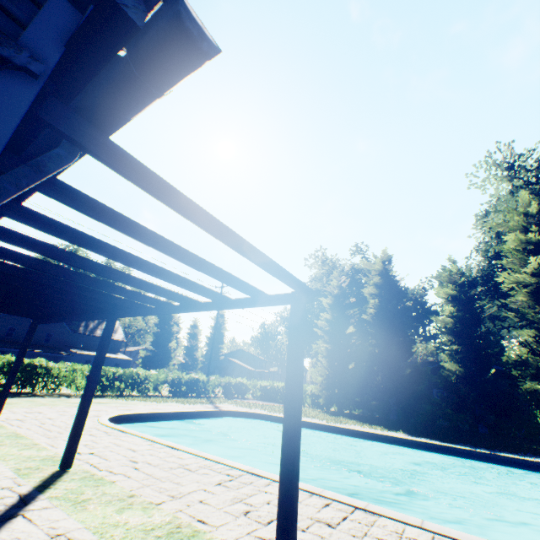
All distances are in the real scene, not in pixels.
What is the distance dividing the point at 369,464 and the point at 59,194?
16.1 metres

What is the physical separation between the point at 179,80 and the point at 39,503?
18.3ft

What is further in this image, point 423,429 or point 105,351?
point 423,429

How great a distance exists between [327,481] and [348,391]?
28.4 feet

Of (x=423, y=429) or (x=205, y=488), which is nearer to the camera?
(x=205, y=488)

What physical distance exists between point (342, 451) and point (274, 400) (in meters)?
14.9

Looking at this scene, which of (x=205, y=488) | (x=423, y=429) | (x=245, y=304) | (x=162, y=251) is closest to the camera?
(x=162, y=251)

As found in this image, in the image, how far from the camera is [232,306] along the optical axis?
4293mm

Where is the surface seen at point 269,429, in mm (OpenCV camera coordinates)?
(-25, 9591, 16281)

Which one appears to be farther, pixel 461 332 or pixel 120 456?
pixel 461 332

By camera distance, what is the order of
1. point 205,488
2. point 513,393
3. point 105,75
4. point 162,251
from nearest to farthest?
point 105,75
point 162,251
point 205,488
point 513,393

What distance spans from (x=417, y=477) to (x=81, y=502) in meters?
13.5

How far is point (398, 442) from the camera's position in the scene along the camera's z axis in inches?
500

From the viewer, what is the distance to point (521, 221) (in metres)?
19.8

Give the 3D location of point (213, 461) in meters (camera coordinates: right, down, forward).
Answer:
(-1.32, 4.52, 6.36)

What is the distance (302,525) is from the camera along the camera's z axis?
12.7ft

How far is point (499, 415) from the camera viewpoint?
16.9 m

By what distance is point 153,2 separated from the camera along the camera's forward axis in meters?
1.22

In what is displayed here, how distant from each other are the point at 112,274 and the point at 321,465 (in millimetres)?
15146

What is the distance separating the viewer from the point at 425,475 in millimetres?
11758

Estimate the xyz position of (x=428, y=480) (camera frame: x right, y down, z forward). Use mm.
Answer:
(6830, 9088, 11656)

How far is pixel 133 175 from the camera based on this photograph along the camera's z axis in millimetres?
1840

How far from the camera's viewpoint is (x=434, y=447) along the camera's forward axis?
11.9 meters
